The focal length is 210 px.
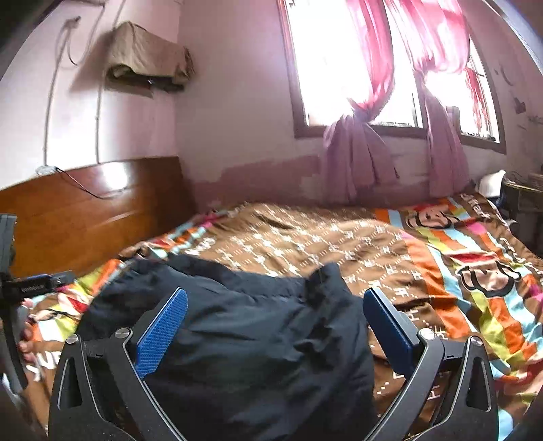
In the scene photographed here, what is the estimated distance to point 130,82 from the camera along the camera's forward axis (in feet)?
2.831

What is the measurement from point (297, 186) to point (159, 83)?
50.09 inches

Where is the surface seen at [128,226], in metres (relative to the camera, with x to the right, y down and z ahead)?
(-0.769, -0.014, 0.930)

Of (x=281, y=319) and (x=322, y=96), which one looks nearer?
(x=281, y=319)

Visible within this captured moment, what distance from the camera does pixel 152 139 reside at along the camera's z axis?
3.804 feet

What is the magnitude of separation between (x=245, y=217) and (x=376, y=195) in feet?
2.570

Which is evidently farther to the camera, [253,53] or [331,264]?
[253,53]

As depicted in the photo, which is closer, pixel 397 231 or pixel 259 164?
pixel 397 231

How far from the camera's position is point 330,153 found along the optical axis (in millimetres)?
1123

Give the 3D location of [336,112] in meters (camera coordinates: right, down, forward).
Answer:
(0.402, -0.732, 1.117)

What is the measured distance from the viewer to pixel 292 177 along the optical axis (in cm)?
130.3

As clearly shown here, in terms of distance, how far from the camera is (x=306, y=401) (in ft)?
0.556

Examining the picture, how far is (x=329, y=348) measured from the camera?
0.708ft

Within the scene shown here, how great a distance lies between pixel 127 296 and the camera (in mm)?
275

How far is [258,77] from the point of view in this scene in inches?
44.76

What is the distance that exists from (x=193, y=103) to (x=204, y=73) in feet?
0.866

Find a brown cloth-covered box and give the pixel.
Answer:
[146,58]

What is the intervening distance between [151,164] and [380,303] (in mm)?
1384
